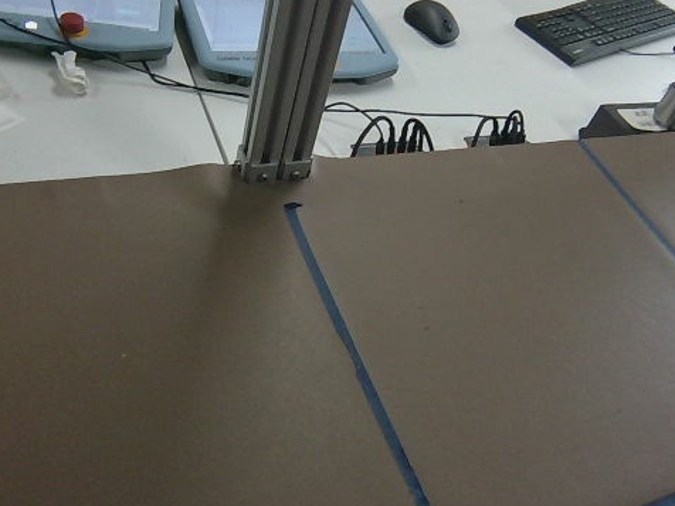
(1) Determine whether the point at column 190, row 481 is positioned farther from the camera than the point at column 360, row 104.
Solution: nope
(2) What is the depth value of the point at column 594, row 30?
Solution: 1.236 meters
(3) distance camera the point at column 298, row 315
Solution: 0.537 meters
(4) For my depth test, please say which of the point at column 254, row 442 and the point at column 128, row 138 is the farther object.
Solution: the point at column 128, row 138
